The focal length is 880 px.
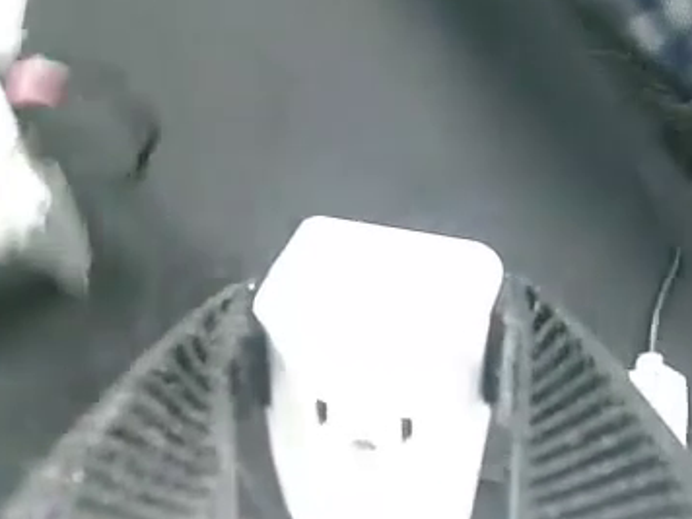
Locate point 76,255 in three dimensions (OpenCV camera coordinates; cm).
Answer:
(-10.3, -0.2, 35.2)

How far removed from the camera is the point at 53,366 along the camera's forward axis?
35.2 cm

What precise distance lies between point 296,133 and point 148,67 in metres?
0.076

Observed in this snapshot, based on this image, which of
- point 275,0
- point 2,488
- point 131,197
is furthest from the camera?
point 275,0

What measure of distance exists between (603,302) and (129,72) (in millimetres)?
252

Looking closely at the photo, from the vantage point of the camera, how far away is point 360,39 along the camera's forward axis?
0.465 metres

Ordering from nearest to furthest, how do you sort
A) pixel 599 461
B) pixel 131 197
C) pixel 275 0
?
pixel 599 461 → pixel 131 197 → pixel 275 0

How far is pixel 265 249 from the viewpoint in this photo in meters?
0.394

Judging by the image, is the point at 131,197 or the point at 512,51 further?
the point at 512,51

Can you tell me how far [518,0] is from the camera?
511 millimetres

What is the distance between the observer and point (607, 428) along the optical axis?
3.94 inches

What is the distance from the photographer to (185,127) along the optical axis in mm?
412

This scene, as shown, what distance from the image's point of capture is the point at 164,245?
0.383m

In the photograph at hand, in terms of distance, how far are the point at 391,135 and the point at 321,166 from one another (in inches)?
1.71

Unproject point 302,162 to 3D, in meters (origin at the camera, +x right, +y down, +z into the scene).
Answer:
(-0.021, -0.046, 0.420)

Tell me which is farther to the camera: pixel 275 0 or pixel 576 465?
pixel 275 0

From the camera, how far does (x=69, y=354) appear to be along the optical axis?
1.167 feet

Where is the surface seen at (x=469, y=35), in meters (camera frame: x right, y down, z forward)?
(0.069, -0.126, 0.487)

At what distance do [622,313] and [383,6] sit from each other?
0.210 meters

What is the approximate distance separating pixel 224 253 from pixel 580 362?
0.945ft

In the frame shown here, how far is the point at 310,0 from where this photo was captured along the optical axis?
46.9 centimetres

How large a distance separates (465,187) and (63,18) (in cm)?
20.9
